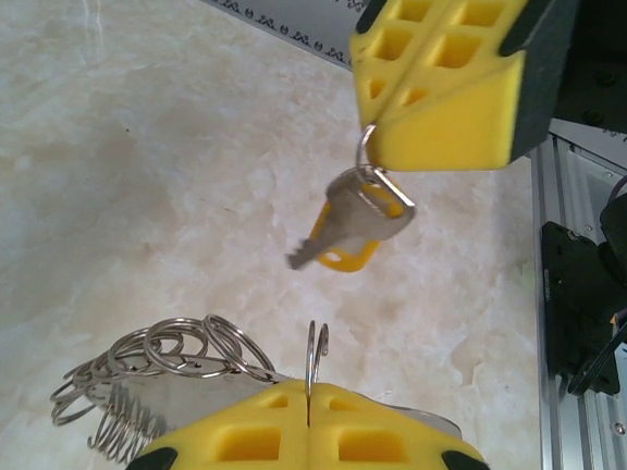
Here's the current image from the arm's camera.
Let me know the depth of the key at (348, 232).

around 13.5 cm

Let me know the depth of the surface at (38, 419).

around 25.3 cm

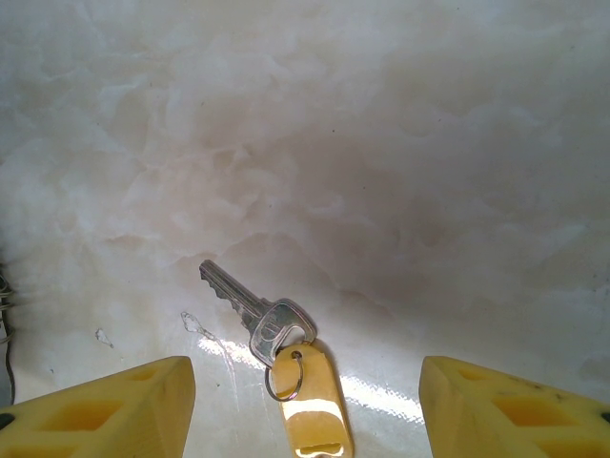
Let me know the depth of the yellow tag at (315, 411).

around 13.1 cm

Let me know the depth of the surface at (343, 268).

around 12.8 cm

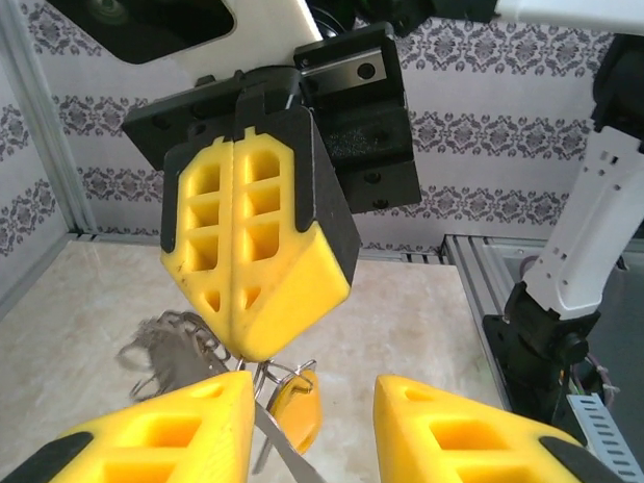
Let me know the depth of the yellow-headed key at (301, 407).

around 14.1 cm

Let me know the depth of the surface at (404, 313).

around 63.3 cm

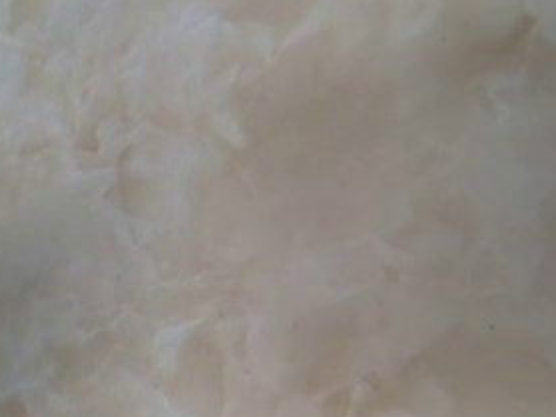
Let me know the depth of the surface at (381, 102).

around 19.3 cm

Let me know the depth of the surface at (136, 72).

around 26.4 cm

